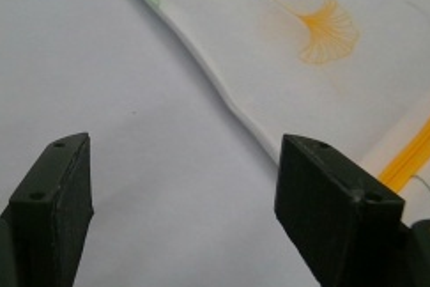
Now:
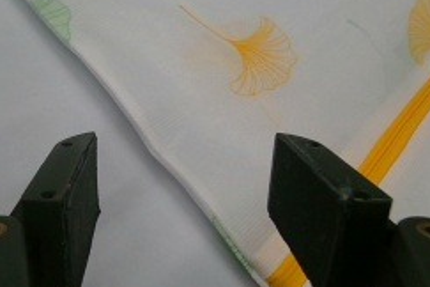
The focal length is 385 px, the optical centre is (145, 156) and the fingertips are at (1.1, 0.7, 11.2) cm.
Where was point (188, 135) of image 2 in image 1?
[262, 95]
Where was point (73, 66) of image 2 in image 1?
[161, 29]
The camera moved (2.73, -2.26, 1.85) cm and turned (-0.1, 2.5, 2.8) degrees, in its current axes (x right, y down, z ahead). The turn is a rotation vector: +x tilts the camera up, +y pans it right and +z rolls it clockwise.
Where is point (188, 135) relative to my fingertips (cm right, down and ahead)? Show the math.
In image 1: (262, 95)
Lens distortion: small
Without the rotation = (262, 95) rotated by (0.1, -2.5, -2.8) degrees = (241, 90)
Parallax in x = 241 - 188 = 53 px
Pixels from centre = 241 - 145 = 96 px
Depth = (focal length * move right - pixels from centre * move ahead) / parallax = (385 * 2.73 - 96 * 1.85) / 53 = (1051.05 - 177.6) / 53 = 873.45 / 53 = 16.5 cm
Right of the camera = (x - centre x) * depth / focal length = (188 - 145) * 16.5 / 385 = 1.8 cm
Down from the camera = (y - centre y) * depth / focal length = (135 - 156) * 16.5 / 385 = -0.9 cm
Offset = (right, down, depth) - fingertips = (1.8, -0.9, 16.5) - (1.1, 0.7, 11.2) = (0.7, -1.6, 5.3) cm
If I closed now, would that point be between the fingertips? no
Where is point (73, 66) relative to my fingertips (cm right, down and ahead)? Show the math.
In image 1: (161, 29)
Lens distortion: small
Without the rotation = (161, 29) rotated by (0.1, -2.5, -2.8) degrees = (138, 28)
Parallax in x = 138 - 73 = 65 px
Pixels from centre = 138 - 145 = -7 px
Depth = (focal length * move right - pixels from centre * move ahead) / parallax = (385 * 2.73 - (-7) * 1.85) / 65 = (1051.05 - (-12.95)) / 65 = 1064 / 65 = 16.4 cm
Right of the camera = (x - centre x) * depth / focal length = (73 - 145) * 16.4 / 385 = -3.1 cm
Down from the camera = (y - centre y) * depth / focal length = (66 - 156) * 16.4 / 385 = -3.8 cm
Offset = (right, down, depth) - fingertips = (-3.1, -3.8, 16.4) - (1.1, 0.7, 11.2) = (-4.2, -4.5, 5.2) cm
If I closed now, would that point be between the fingertips? no
